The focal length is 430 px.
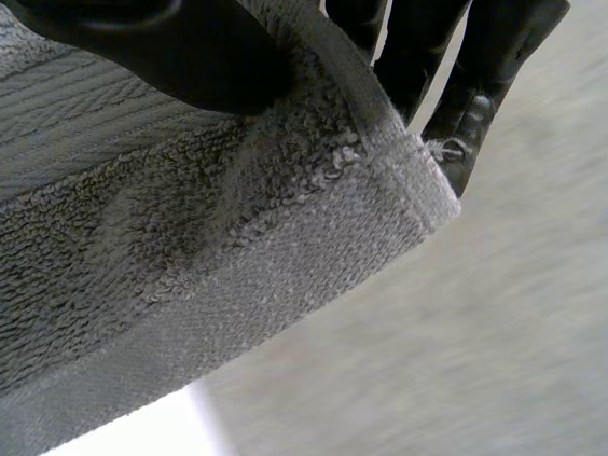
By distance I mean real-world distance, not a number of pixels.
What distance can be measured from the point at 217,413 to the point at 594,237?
55.2 cm

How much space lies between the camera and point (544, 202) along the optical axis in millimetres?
529

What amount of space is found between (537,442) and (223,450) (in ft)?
1.376

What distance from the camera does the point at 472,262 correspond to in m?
0.547

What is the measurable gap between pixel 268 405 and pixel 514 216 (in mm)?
415

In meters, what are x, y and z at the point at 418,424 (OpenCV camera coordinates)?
(0.152, 0.259, 0.569)

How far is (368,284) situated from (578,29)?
41.1 centimetres

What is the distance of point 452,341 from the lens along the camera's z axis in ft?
1.825

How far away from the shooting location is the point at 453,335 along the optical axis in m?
0.556

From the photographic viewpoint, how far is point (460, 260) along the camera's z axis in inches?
21.61

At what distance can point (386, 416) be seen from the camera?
22.64 inches

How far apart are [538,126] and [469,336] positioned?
28.0cm

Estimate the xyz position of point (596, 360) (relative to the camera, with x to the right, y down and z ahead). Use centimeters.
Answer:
(36.2, 16.4, 53.0)

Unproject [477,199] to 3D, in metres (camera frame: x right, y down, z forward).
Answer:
(0.221, -0.036, 0.541)

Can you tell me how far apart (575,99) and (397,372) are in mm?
412

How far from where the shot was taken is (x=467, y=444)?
22.09 inches

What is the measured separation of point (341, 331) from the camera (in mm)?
578

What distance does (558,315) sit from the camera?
0.534m
